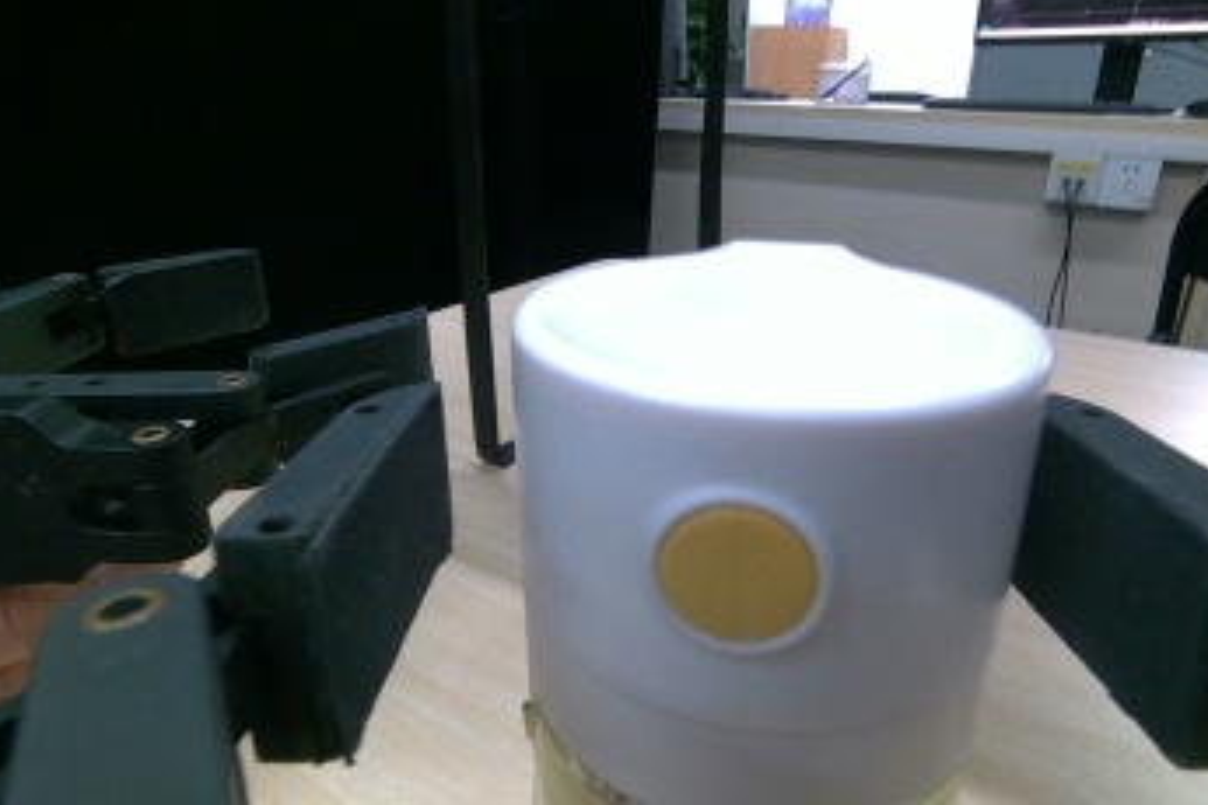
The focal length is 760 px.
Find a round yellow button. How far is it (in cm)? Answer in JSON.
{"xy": [737, 561], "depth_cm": 6.7}
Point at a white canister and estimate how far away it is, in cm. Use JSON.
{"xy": [782, 393], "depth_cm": 6.4}
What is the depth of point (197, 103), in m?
1.13
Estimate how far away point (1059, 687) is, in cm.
20.9
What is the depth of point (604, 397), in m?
0.07
